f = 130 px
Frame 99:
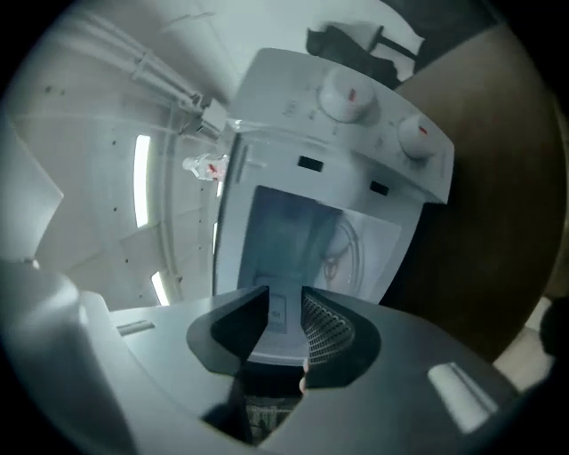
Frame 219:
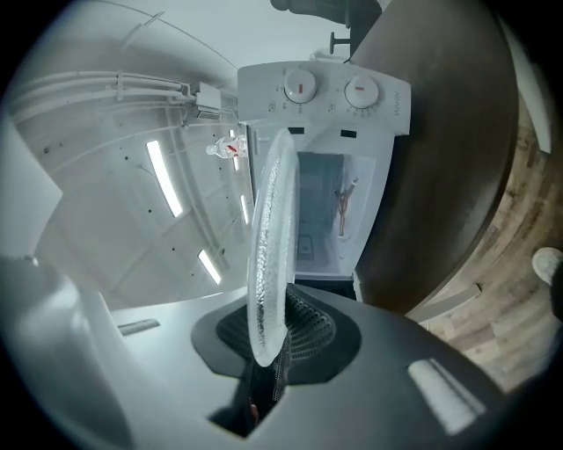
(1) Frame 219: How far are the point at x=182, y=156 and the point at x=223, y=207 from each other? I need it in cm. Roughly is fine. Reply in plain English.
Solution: About 232 centimeters.
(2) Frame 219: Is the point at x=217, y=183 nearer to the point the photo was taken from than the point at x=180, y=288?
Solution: No
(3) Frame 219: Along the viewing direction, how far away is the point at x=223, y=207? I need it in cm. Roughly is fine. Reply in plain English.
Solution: It's about 452 centimeters away.
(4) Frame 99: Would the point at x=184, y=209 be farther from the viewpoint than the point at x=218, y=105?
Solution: Yes
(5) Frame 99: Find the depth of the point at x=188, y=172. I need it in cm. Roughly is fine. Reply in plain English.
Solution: Approximately 297 centimeters.
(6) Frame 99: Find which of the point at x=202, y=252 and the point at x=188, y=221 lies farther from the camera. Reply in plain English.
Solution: I think the point at x=202, y=252.
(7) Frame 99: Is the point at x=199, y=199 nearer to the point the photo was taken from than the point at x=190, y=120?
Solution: No
